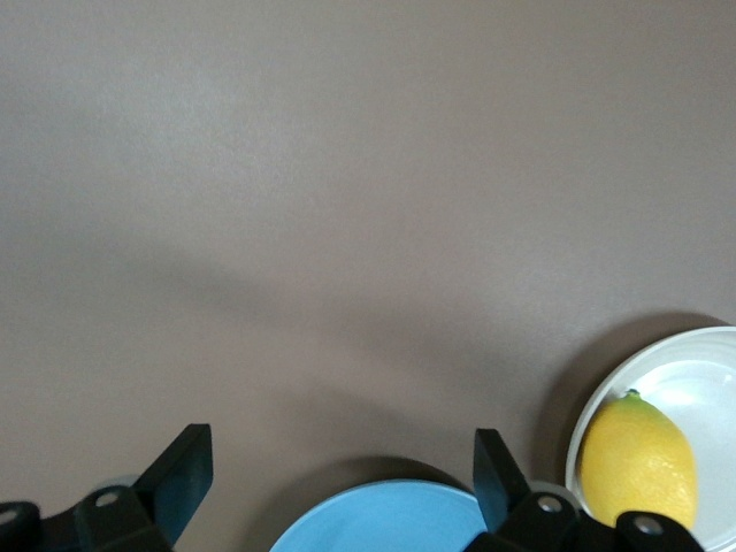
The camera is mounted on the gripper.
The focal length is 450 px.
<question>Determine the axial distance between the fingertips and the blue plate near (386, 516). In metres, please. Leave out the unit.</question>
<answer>0.128</answer>
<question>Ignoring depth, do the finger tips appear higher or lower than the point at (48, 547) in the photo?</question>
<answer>higher</answer>
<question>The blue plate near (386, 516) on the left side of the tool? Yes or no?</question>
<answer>no</answer>
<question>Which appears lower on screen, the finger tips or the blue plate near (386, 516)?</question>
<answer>the blue plate near (386, 516)</answer>
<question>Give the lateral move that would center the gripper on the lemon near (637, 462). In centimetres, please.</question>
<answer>16.3 right</answer>
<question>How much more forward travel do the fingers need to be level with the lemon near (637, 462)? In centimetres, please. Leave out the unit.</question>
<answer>8.6</answer>
